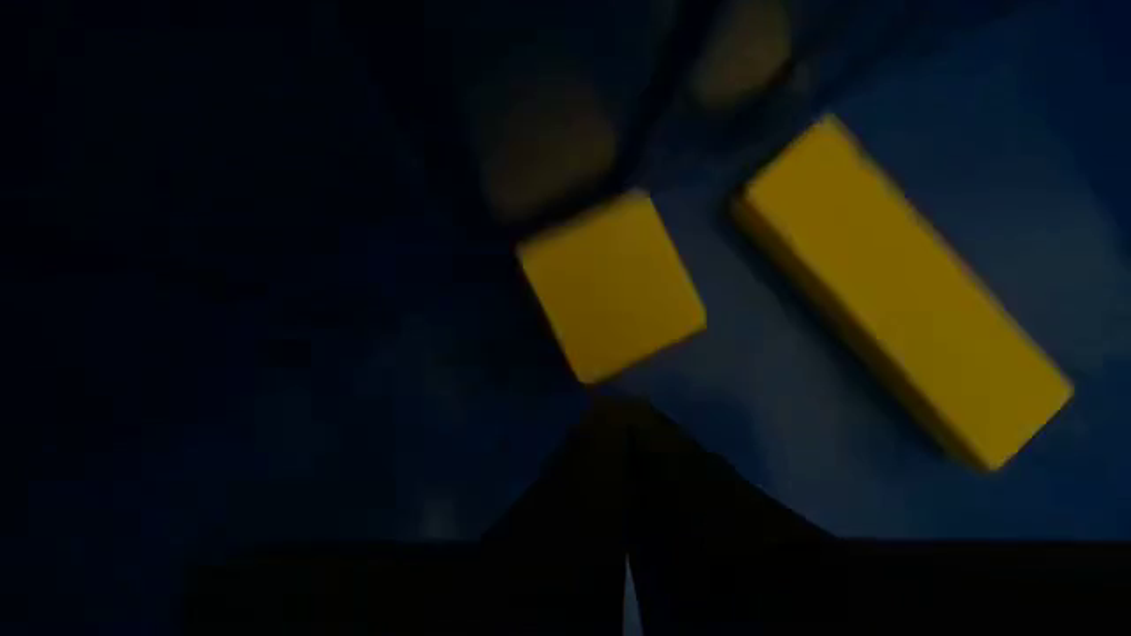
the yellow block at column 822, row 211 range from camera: 13 centimetres
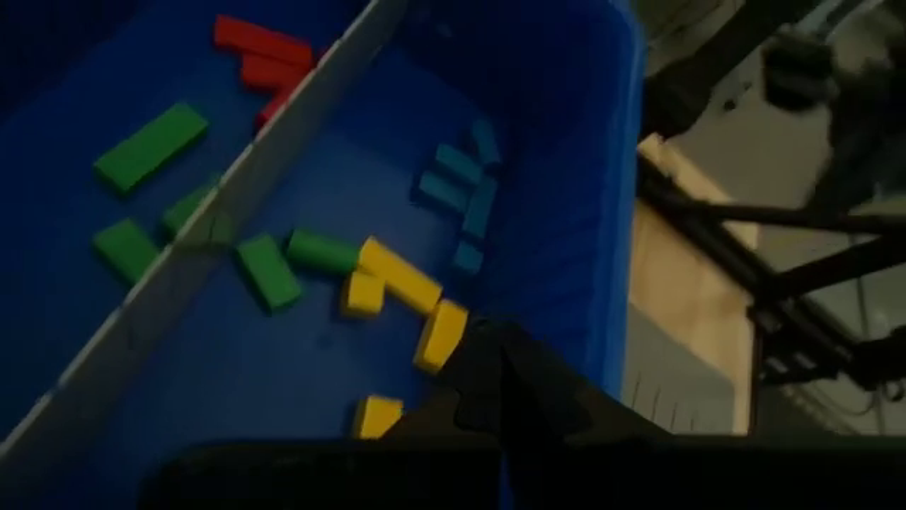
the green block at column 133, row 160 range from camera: 35 centimetres
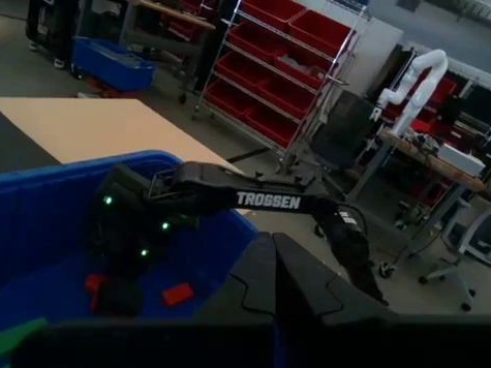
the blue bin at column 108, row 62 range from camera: 273 centimetres
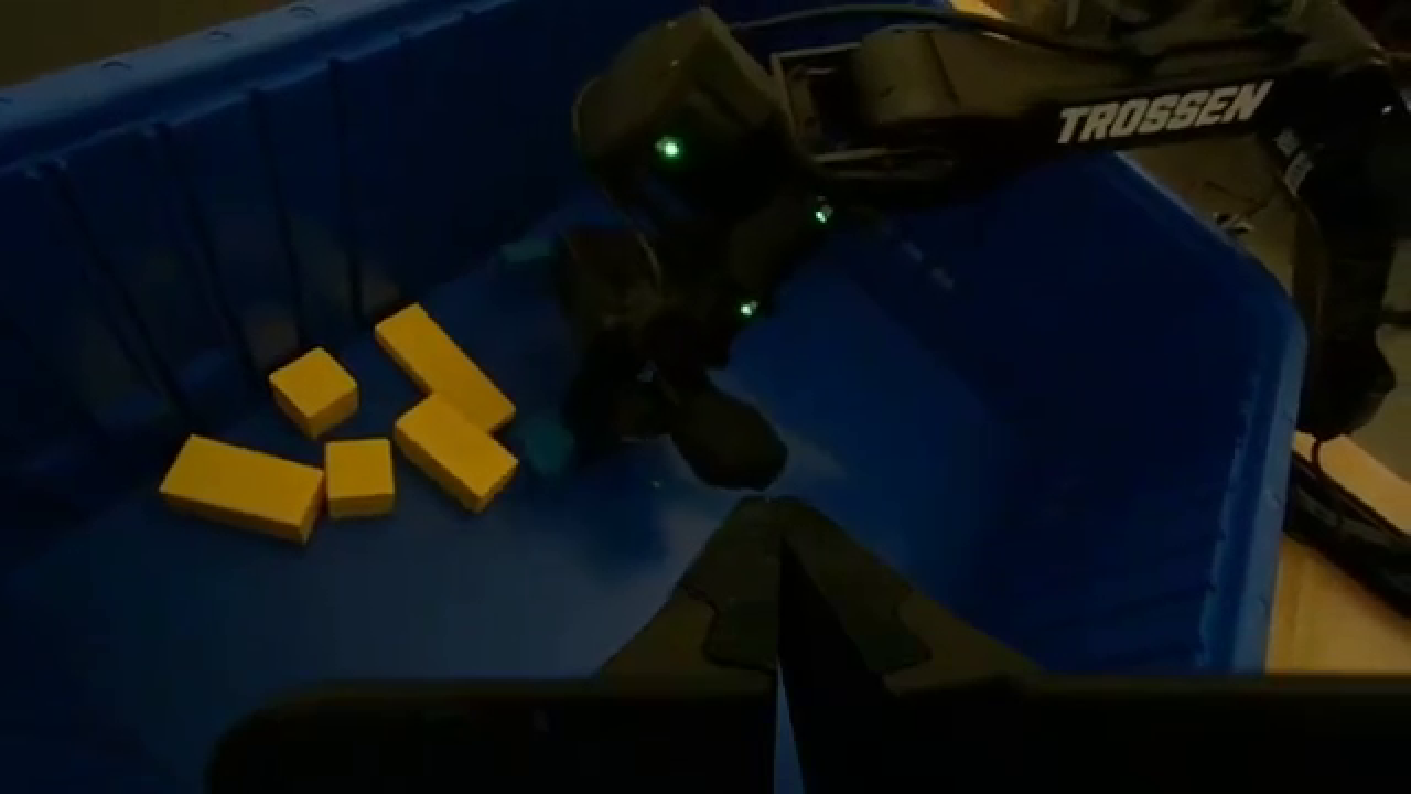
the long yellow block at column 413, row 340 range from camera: 40 centimetres
